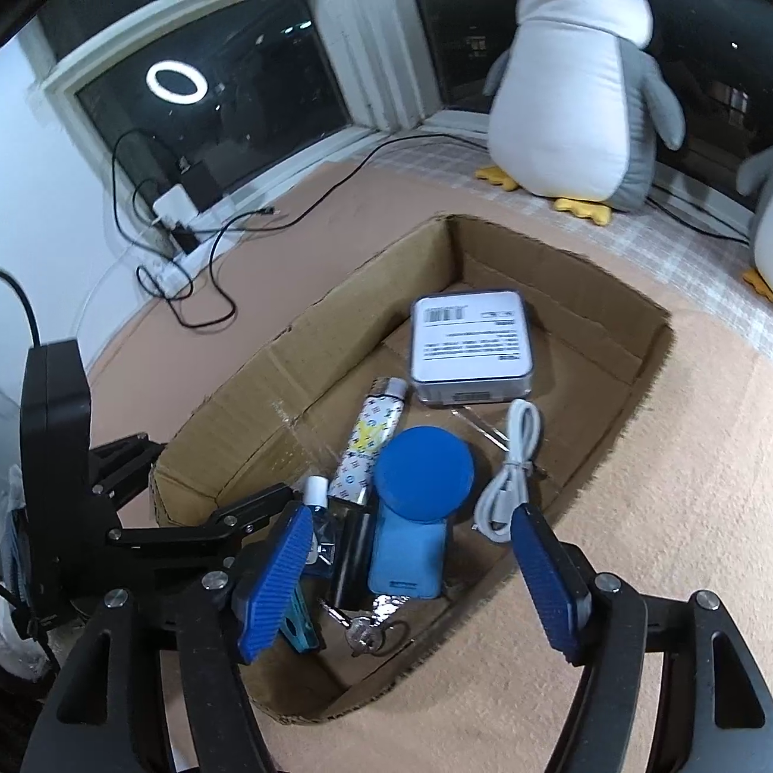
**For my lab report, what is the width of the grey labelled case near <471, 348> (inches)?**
2.7 in

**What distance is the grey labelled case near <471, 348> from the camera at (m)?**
0.201 m

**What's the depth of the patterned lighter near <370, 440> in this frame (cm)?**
20.6 cm

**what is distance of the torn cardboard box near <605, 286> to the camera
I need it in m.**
0.171 m

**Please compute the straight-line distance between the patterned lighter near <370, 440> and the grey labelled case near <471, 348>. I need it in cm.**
7.7 cm

